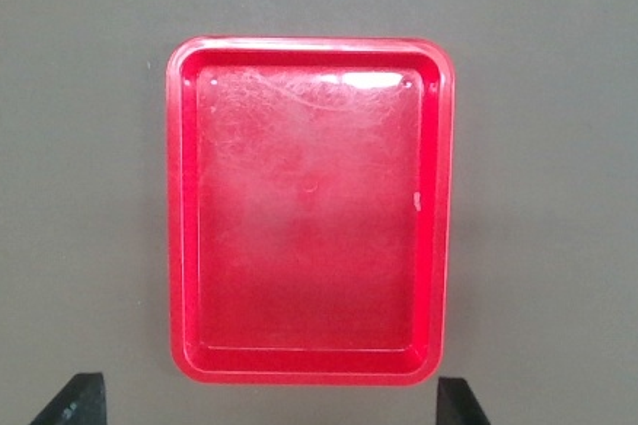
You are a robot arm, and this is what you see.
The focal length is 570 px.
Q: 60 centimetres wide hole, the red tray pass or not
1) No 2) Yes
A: 2
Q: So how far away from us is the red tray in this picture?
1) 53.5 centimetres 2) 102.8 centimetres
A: 1
